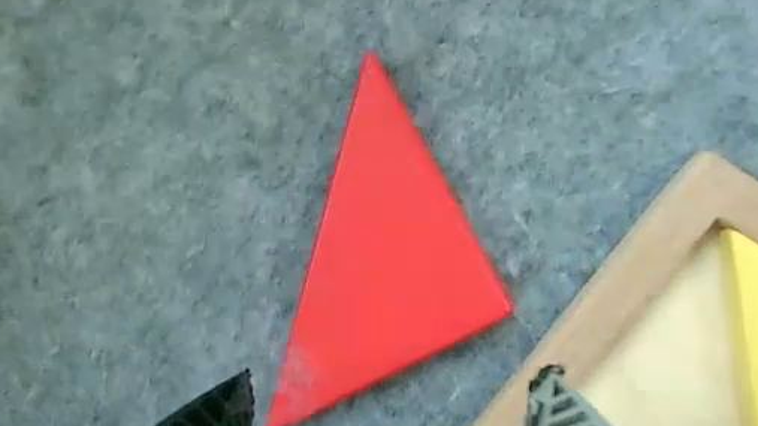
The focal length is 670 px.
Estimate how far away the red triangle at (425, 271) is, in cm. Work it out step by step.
Actual size ~ 4.5 cm
Endpoints: (316, 242), (506, 293)
Apparent size = sqrt((506 - 316)**2 + (293 - 242)**2) = 197 px
Distance = focal length * actual size / apparent size = 670 * 4.5 / 197 = 15.3 cm
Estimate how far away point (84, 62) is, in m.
0.186
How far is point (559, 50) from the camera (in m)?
0.151
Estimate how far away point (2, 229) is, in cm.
19.9
